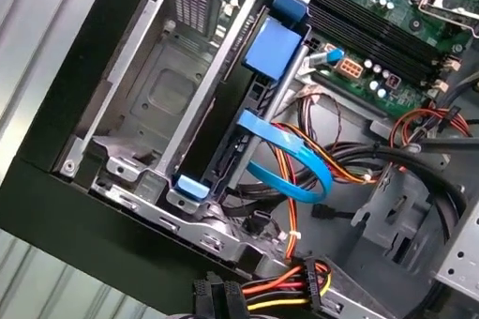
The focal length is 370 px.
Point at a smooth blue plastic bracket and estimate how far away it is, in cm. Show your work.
Pixel: (276, 47)
Opposite edges: (260, 72), (284, 27)
Apparent span = √((284 − 260)² + (72 − 27)²) = 51 px
True span ≈ 2.6 cm
Depth = focal length × true span ÷ apparent span = 370 × 2.6 ÷ 51 = 18.9 cm
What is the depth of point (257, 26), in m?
0.192
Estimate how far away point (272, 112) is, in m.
0.201
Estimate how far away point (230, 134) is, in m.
0.195
